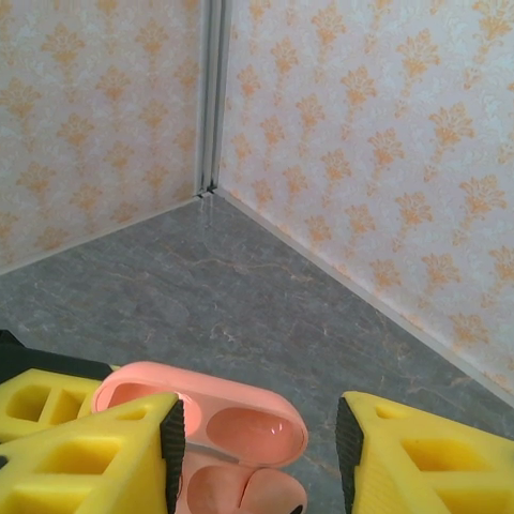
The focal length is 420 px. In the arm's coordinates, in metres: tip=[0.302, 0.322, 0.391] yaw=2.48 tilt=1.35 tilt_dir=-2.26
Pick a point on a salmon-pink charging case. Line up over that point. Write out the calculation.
Salmon-pink charging case: pixel (245, 433)
Where the gripper would land: (243, 488)
Offset right in the picture ~ -0.001 m
Offset up in the picture ~ 0.011 m
Picture right, in the arm's axes = (cos(yaw), sin(yaw)) = (cos(2.48), sin(2.48)) = (-0.789, 0.614)
Picture up, in the arm's axes = (-sin(yaw), cos(yaw)) = (-0.614, -0.789)
Move = offset right * picture right + offset up * picture up = -0.001 * (-0.789, 0.614) + 0.011 * (-0.614, -0.789) = (-0.006, -0.009) m
Target = tip + move = (0.302, 0.322) + (-0.006, -0.009) = (0.296, 0.313) m
Distance to move = sqrt((-0.006)**2 + (-0.009)**2) = 0.011 m
Lined up to begin with (within 0.02 m)? 0.011 < 0.02, so yes
